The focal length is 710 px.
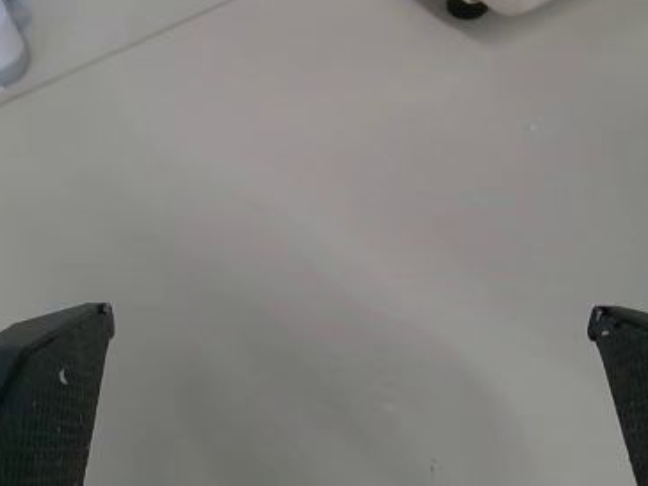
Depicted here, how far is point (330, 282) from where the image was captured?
0.703 feet

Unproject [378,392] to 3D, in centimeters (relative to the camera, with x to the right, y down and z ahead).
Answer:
(1.5, 4.1, 19.1)

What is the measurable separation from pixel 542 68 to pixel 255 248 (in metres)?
0.13

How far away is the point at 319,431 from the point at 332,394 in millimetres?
11

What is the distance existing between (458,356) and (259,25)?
0.547 feet

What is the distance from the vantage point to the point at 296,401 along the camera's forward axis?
0.617ft

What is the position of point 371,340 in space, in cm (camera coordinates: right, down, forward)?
(1.3, 2.8, 20.1)

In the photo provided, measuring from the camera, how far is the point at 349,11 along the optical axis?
0.961 ft

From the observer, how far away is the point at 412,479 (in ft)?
0.57

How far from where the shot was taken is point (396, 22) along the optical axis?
28.7 centimetres

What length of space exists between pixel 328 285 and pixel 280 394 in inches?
1.54

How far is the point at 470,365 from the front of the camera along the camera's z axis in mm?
195

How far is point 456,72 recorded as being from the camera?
0.883 ft

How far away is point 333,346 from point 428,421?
3.4cm

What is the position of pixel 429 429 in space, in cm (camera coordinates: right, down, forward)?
(2.8, 4.9, 18.4)

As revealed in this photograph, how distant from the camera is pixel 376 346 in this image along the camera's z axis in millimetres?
200

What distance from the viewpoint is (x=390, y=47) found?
0.28 meters
